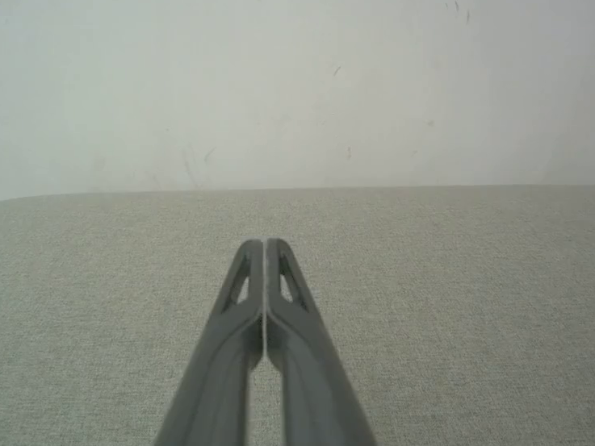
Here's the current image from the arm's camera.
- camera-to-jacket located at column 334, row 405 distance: Not in frame
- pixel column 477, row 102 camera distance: 0.623 m
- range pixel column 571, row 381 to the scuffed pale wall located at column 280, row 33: 0.522 m
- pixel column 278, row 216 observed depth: 0.417 m
